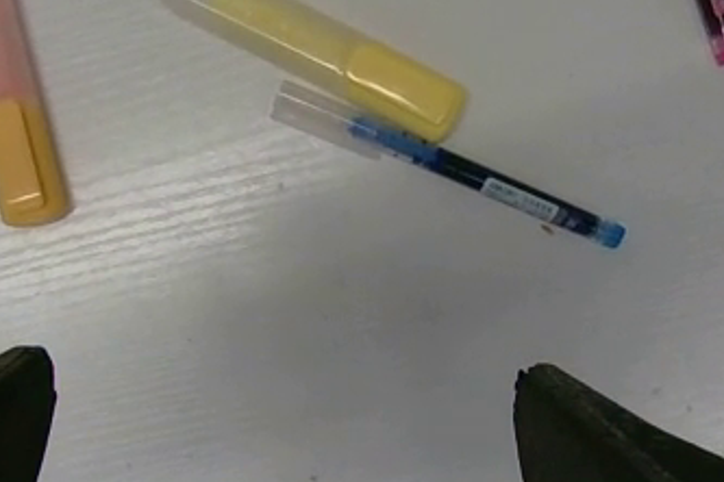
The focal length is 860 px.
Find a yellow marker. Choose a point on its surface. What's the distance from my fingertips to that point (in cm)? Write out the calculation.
Where the fingertips would meet: pixel (278, 372), depth ≈ 14.9 cm
Yellow marker: pixel (229, 3), depth ≈ 30.9 cm
Ahead = object depth − fingertip depth = 30.9 − 14.9 = 16.0 cm
Right of the fingertips ≈ -2.4 cm
Down from the fingertips ≈ -11.6 cm
Distance = √(ahead² + right² + down²) = √(16.0² + (-2.4)² + (-11.6)²) = 19.9 cm
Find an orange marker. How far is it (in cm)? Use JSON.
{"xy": [11, 116], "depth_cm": 30.4}
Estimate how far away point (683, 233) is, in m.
0.329
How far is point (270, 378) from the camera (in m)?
0.329
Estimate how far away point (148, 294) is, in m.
0.325
